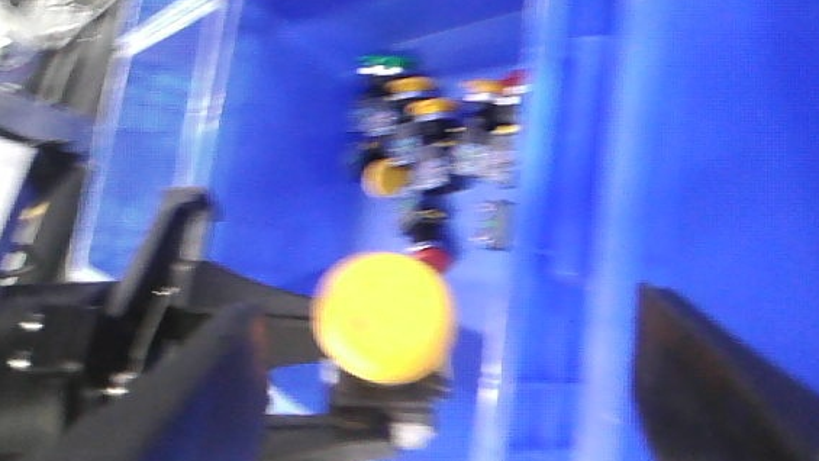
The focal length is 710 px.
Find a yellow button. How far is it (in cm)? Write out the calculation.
Location: (383, 313)
Edges: (383, 252), (383, 383)
Size in pixels = 383 - 252 = 131 px
True size ~ 3.6 cm
Depth = focal length * true size / size in pixels = 710 * 3.6 / 131 = 19.5 cm
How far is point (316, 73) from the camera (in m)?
0.693
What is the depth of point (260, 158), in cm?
66.0
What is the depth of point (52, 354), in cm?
21.1
